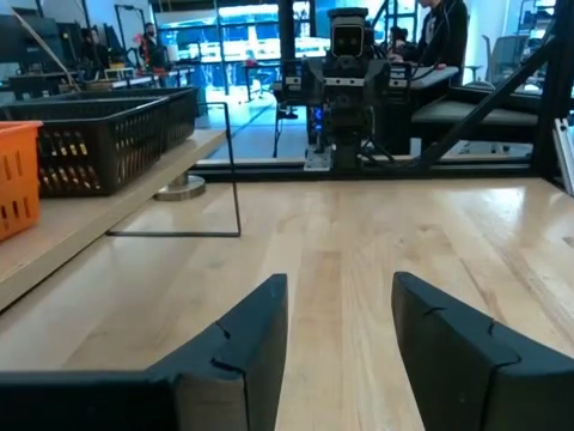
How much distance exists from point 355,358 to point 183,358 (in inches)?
11.06

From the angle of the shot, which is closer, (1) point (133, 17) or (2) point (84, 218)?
(2) point (84, 218)

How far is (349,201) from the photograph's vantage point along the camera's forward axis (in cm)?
63.9

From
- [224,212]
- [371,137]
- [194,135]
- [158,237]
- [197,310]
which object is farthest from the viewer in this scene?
[371,137]

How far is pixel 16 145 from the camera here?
0.657ft

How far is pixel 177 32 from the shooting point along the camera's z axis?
441.2cm

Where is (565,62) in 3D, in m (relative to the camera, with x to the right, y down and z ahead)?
(0.464, -0.255, 0.626)

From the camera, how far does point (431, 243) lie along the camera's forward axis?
48.9 centimetres

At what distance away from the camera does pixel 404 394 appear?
280 millimetres

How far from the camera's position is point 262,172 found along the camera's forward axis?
76.6 cm

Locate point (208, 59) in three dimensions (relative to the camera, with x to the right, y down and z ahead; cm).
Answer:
(-88.5, -176.5, 441.6)

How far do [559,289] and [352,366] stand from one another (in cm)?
24.3

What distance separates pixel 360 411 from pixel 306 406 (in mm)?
39

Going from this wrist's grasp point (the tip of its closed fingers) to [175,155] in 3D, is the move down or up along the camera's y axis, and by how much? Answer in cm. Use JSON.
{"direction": "up", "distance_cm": 7.9}

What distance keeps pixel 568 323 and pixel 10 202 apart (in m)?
0.43

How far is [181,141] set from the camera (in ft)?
1.38

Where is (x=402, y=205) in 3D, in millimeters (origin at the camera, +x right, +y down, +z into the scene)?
(185, -16, 614)

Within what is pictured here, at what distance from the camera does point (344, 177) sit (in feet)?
2.45

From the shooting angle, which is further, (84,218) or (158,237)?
(158,237)

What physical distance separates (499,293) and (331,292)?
0.17m

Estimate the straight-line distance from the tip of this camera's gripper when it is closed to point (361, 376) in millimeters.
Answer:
221

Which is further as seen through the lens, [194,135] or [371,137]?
[371,137]

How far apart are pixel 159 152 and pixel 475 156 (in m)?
0.68

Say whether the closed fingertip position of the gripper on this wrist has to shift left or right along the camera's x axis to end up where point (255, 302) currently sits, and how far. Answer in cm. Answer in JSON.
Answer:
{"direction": "left", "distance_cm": 2.1}

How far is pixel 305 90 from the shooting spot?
56.0cm

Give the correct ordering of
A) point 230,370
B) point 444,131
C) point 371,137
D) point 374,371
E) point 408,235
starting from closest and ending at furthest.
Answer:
point 230,370 → point 374,371 → point 408,235 → point 371,137 → point 444,131

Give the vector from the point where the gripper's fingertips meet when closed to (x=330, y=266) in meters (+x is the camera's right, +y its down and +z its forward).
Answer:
(0.037, 0.040, 0.346)
